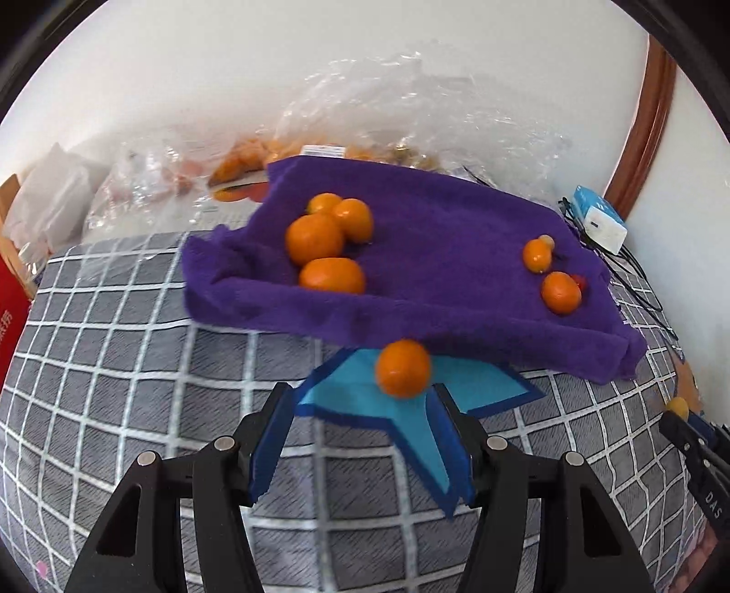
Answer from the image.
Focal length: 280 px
the loose orange at (403,368) distance from lens	0.144 meters.
the surface at (349,149) distance from lens	0.301 meters.
measured distance the loose orange at (403,368) to the surface at (130,410)	0.170 meters.
viewer distance to the surface at (323,171)	0.267 meters.
the surface at (362,418) camera distance	0.148 meters.
the surface at (130,410) range from camera	0.124 meters.
foreground pick, the surface at (398,325) vs the surface at (562,214)	The surface at (398,325).
the surface at (482,458) z distance from camera	0.070 meters.
